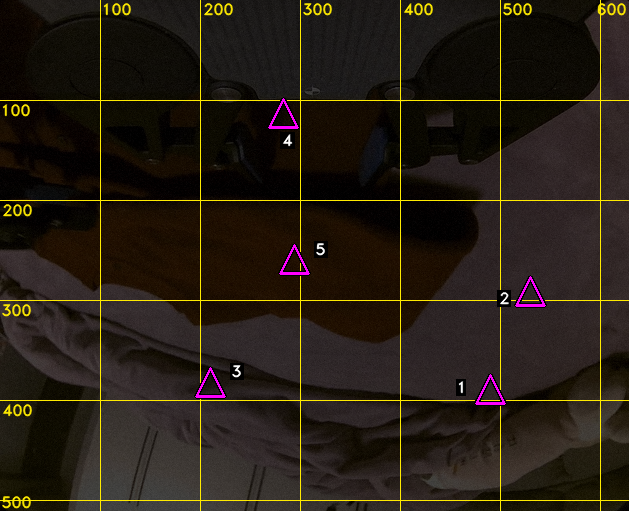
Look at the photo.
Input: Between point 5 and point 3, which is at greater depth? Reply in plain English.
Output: The farther one is point 3.
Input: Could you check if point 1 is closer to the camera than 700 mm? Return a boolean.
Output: true
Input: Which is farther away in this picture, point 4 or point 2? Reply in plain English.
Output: My answer is point 2.
